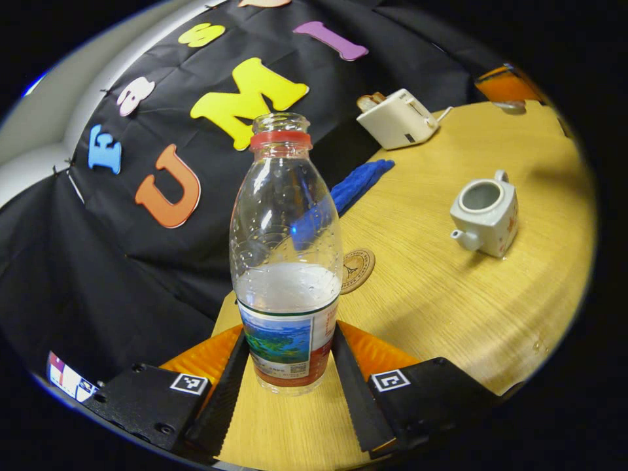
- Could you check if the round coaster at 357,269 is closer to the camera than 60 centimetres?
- yes
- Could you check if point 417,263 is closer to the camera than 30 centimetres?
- yes
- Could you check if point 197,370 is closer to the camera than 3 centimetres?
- no
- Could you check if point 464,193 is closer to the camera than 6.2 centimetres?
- no
